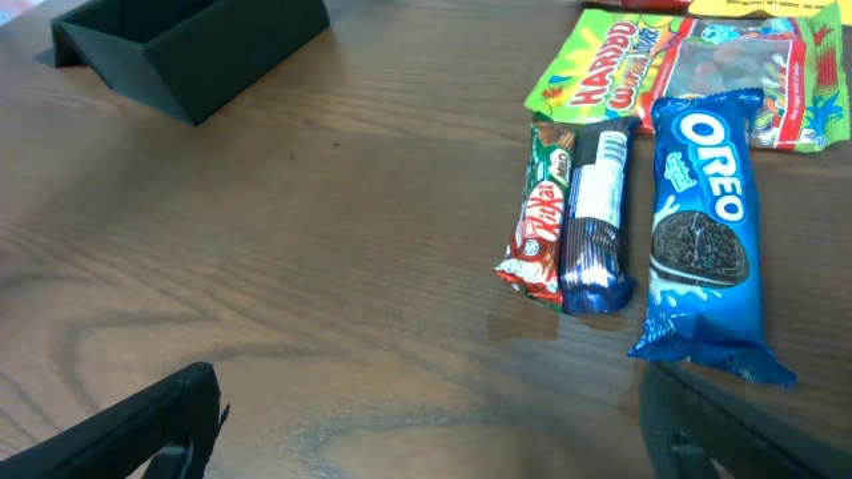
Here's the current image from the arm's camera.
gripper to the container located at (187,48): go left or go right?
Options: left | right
left
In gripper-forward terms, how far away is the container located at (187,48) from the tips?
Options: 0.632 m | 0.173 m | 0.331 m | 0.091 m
0.331 m
